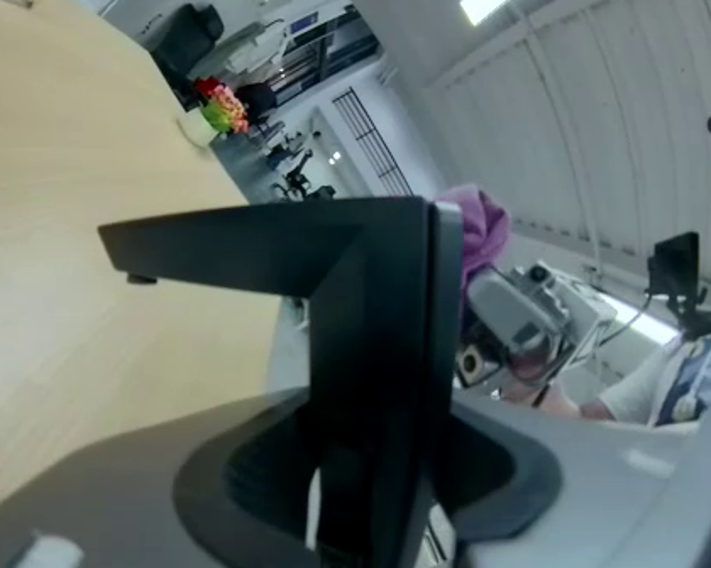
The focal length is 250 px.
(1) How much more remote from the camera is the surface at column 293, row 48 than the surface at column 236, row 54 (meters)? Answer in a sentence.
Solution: Measured from the camera, the surface at column 293, row 48 sits behind the surface at column 236, row 54 by 1.18 metres.
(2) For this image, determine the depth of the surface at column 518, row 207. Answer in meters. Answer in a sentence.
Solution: The distance from the camera to the surface at column 518, row 207 is 2.47 metres.
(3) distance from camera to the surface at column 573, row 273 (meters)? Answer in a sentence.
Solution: From the viewpoint of this photo, the surface at column 573, row 273 is 2.14 metres away.
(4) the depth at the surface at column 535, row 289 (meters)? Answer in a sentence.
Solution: In camera coordinates, the surface at column 535, row 289 has a depth of 0.21 metres.
